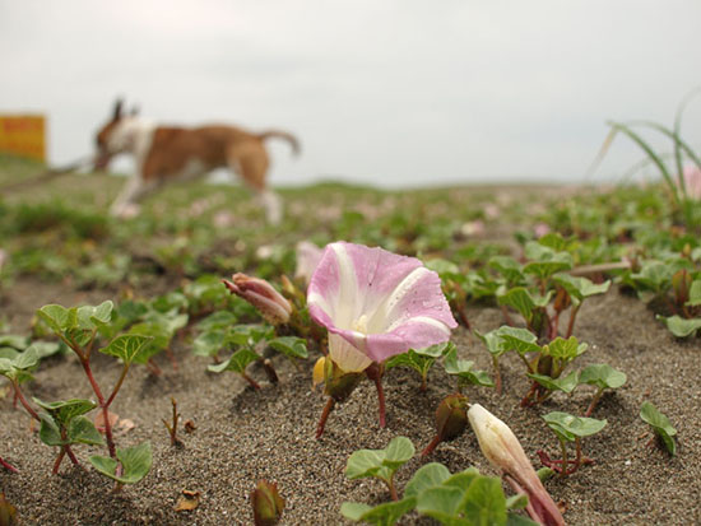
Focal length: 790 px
The green leaf cluster @ (445,501) or the small green sprout @ (73,410), which one's closer?
The green leaf cluster sits closer.
the pink morning glory flower @ (376,305) further than 20 inches from cam
(yes/no)
no
Say the depth of the closed bud on stem @ (513,464).
Roughly 9.8 inches.
